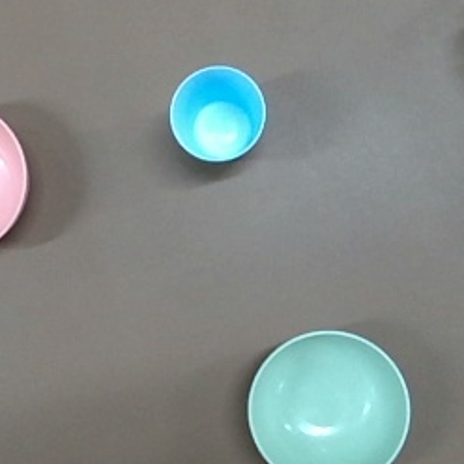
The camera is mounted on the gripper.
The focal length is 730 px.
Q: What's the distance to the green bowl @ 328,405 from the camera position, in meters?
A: about 0.65 meters
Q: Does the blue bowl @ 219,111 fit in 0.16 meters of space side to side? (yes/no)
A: yes
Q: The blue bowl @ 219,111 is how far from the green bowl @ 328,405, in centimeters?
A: about 28 centimeters
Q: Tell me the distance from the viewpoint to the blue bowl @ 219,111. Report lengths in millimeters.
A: about 649 millimeters
